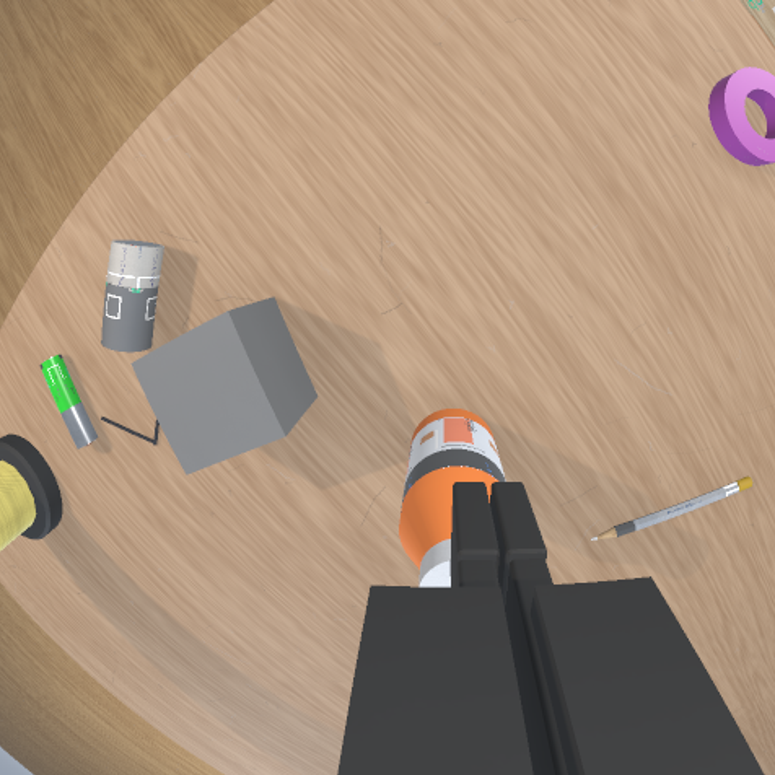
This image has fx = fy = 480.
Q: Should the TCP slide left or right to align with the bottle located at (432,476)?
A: left
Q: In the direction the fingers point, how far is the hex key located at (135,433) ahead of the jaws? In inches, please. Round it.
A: ~7 in
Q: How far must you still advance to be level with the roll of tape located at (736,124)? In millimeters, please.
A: ~159 mm
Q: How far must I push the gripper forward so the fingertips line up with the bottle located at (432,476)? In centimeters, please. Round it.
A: ~10 cm
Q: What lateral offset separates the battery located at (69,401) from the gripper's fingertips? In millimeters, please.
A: 261 mm left
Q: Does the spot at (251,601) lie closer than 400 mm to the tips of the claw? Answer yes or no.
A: yes
